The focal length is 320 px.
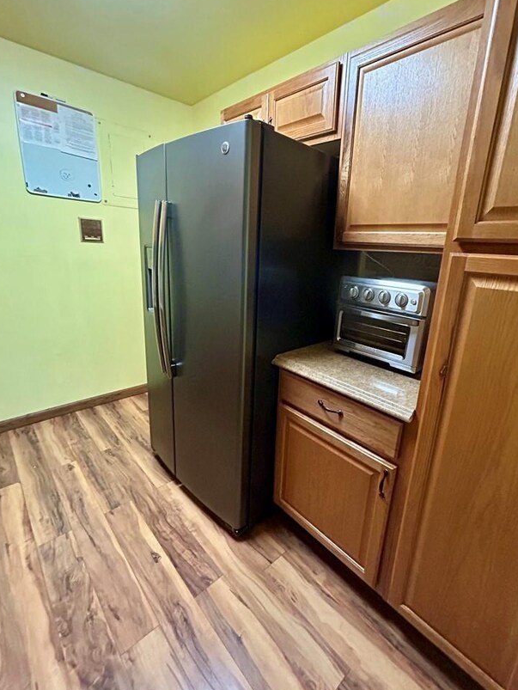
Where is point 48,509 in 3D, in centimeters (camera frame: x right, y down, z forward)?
(-109, 85, 171)

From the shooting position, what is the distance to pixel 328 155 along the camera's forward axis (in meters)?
1.37

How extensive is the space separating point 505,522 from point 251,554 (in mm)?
1070

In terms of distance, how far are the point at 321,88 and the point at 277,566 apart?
207 cm

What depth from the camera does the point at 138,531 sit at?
1.59 m

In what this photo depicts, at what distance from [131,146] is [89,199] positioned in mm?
534

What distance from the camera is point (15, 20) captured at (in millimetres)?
1676

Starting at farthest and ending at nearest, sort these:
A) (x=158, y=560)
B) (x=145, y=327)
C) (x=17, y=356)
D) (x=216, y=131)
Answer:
(x=17, y=356) > (x=145, y=327) > (x=158, y=560) > (x=216, y=131)

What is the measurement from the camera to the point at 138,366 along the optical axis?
9.54 feet

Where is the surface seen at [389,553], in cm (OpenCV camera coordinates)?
(46, 72, 112)

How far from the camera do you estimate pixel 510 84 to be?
67 centimetres

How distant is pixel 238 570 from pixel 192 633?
285 millimetres

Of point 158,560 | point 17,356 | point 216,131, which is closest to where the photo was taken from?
point 216,131

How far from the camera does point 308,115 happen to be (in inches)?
55.4

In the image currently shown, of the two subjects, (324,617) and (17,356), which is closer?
(324,617)

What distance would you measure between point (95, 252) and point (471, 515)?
2678 mm

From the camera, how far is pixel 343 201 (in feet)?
4.45

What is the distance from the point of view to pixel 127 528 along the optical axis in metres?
1.61

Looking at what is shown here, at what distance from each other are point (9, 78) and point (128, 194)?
2.82ft

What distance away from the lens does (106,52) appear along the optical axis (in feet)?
6.34

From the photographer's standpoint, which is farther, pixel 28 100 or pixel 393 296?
pixel 28 100

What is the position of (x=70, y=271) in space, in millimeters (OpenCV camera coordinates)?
(-1378, -539, 2374)

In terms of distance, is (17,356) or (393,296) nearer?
(393,296)
